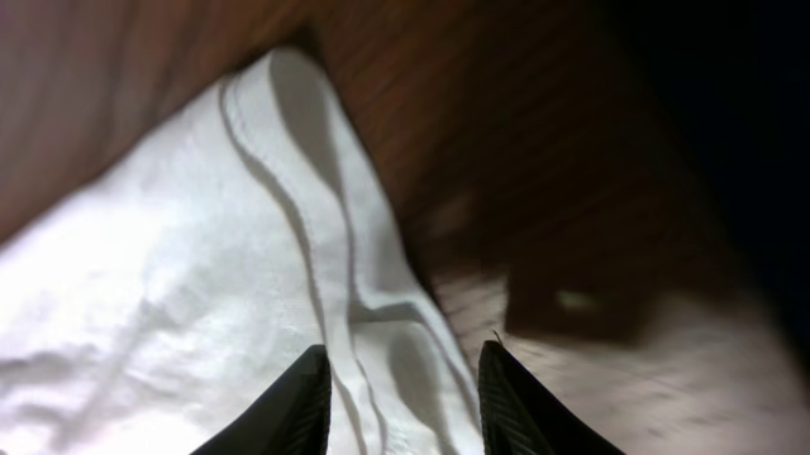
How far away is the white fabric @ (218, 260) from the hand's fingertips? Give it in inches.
3.4 inches.

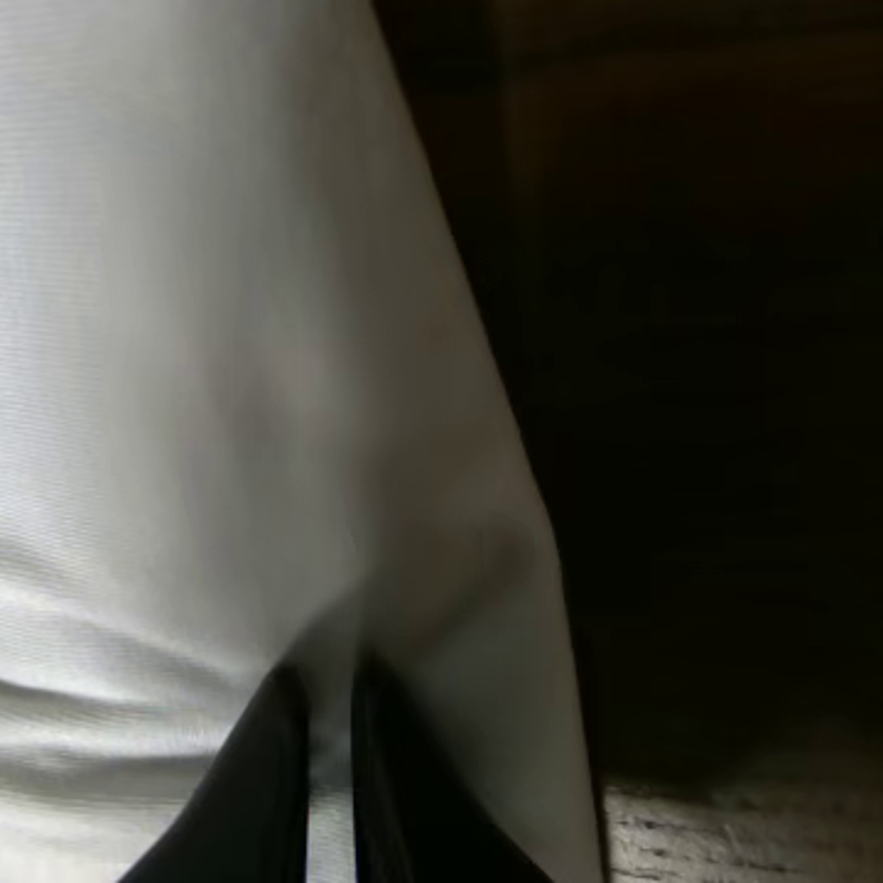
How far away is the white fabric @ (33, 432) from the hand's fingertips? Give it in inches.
2.0 inches.

